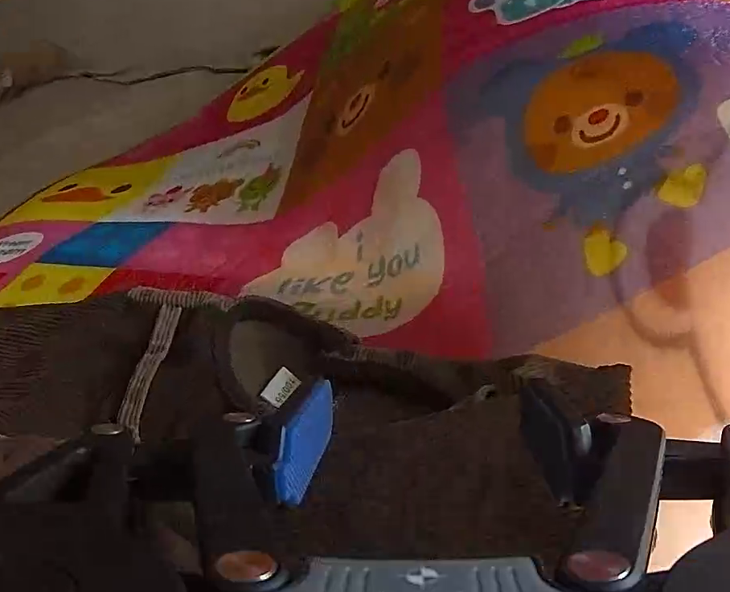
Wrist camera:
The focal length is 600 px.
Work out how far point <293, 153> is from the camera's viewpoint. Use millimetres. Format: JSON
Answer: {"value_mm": 574}
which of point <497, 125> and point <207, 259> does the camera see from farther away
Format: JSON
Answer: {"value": "point <207, 259>"}
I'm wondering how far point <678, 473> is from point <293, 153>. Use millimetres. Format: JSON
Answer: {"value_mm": 531}
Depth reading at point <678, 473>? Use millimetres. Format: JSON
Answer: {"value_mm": 85}
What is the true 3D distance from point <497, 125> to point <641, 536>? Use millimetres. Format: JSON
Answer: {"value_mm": 295}
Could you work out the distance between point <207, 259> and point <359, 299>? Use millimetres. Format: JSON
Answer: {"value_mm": 152}
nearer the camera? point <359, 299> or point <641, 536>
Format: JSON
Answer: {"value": "point <641, 536>"}
